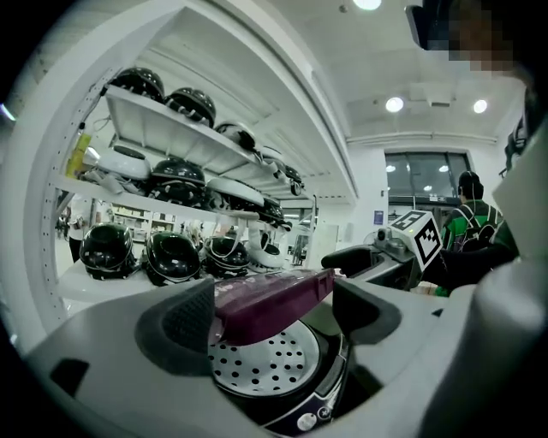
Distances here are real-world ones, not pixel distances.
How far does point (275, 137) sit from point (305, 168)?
46.06 inches

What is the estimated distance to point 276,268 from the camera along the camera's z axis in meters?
1.06

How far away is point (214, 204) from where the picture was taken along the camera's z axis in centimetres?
71.8

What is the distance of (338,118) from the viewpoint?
130.69 inches

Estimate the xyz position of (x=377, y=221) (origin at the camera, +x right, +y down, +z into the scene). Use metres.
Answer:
(3.240, 0.135, 3.528)

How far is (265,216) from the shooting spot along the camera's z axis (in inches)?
37.19

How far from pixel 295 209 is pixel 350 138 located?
11.882 feet

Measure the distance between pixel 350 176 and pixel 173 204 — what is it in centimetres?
333.8

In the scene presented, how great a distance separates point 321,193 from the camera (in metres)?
4.42

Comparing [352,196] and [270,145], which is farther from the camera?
[352,196]

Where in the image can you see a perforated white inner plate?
(265, 363)

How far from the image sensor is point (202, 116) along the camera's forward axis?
479mm

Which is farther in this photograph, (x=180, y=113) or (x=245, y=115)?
(x=245, y=115)

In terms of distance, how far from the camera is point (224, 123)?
27.08 inches

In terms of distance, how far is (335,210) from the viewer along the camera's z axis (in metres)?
4.44

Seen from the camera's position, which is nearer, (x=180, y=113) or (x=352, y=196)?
(x=180, y=113)

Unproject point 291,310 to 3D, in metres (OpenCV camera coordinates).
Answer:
(0.013, 0.079, 0.095)

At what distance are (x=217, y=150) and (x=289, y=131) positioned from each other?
1.48m
